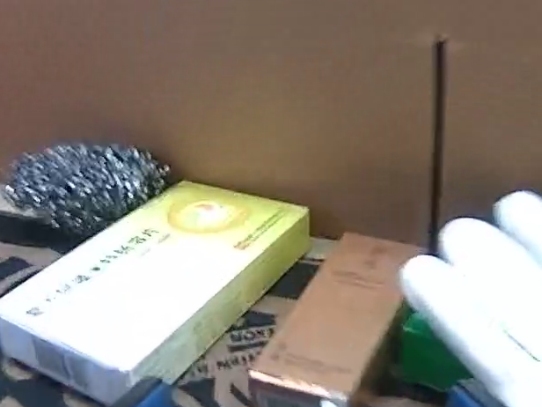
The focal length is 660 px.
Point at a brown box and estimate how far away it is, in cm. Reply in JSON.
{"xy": [332, 338], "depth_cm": 19.0}
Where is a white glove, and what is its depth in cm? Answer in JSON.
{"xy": [525, 312], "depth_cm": 18.1}
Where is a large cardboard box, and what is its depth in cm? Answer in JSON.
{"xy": [393, 12], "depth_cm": 21.9}
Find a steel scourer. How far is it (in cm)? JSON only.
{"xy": [85, 184], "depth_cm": 27.0}
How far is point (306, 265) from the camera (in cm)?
26.4
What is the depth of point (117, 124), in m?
0.285
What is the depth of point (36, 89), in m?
0.291
